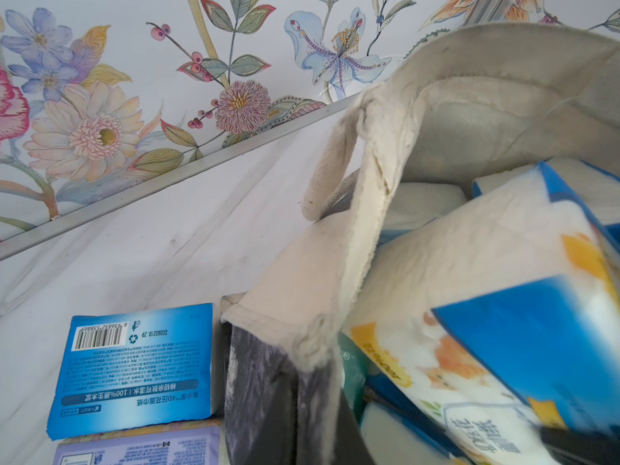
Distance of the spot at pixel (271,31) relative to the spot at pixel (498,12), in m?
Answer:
0.422 m.
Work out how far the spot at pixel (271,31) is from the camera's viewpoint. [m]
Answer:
0.341 m.
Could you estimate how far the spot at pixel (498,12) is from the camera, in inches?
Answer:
18.5 in.
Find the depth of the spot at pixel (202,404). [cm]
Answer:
24.2 cm.
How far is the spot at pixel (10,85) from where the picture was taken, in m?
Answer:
0.247 m.
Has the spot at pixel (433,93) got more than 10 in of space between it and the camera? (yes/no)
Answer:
No.
